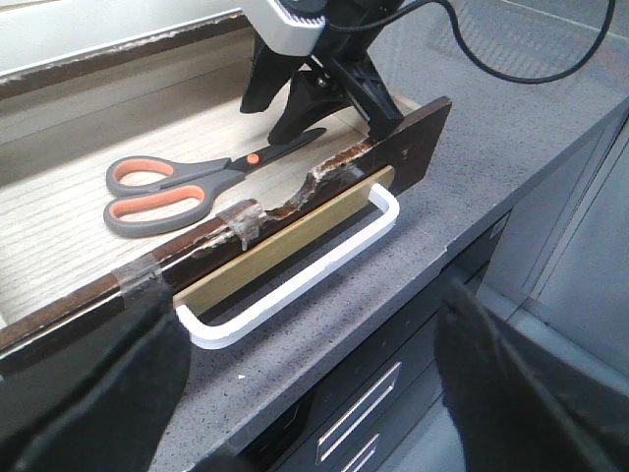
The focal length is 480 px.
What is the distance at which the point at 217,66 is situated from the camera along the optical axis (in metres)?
0.476

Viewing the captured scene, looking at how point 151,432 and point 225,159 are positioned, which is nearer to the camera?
point 151,432

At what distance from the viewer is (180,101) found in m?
0.440

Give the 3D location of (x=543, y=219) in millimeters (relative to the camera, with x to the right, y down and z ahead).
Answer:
(495, 12, 1051)

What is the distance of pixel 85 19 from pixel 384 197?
224mm

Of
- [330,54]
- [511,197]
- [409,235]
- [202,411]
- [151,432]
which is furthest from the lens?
[511,197]

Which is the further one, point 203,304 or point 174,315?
point 203,304

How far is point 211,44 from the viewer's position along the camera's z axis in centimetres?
45.7

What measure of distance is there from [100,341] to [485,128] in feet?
2.082

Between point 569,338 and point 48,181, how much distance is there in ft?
4.084

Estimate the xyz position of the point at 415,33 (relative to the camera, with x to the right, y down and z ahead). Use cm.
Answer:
(17.5, -31.7, 85.2)

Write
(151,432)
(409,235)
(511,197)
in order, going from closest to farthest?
(151,432), (409,235), (511,197)

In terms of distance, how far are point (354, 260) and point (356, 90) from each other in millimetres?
213

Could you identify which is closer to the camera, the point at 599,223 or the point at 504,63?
the point at 504,63

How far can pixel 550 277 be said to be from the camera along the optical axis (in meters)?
1.153

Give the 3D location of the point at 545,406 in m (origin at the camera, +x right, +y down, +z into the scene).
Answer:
(0.035, 0.029, 0.074)

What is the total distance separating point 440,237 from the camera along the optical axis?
0.501 metres

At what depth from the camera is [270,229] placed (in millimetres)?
280

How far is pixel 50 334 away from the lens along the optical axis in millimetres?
204

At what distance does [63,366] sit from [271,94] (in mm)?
315

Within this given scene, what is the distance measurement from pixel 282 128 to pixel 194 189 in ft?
0.260

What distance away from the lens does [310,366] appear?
0.396 meters

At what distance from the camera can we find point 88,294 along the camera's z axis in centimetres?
21.2
